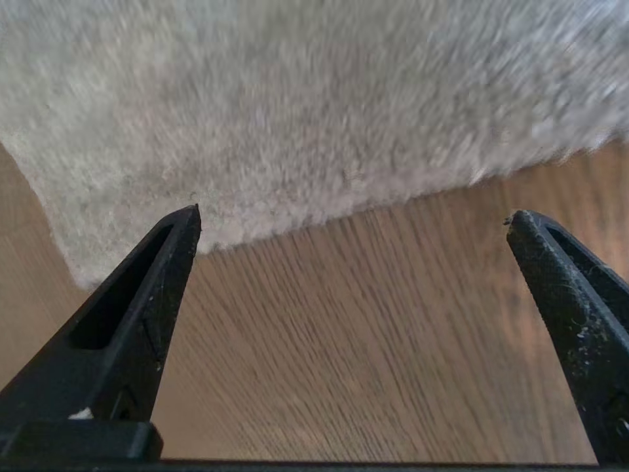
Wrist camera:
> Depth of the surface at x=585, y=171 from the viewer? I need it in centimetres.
13.5 cm
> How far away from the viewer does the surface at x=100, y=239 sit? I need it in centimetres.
24.4 cm
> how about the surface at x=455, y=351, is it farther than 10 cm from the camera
yes
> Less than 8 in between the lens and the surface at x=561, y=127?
yes
